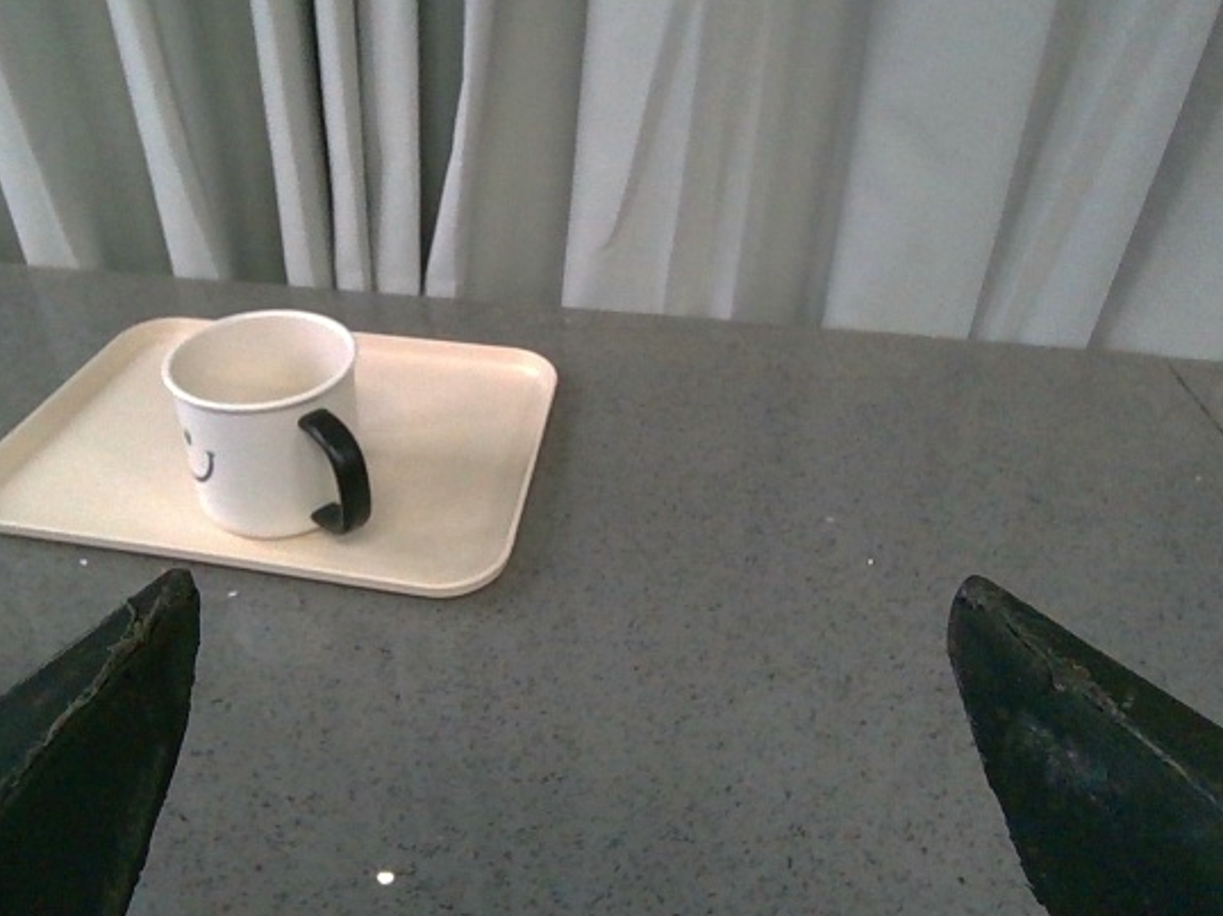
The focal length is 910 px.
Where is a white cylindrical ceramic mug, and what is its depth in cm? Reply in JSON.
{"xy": [289, 407], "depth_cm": 42.2}
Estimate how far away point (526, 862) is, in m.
0.32
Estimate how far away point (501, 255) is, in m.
0.70
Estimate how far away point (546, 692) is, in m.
0.39
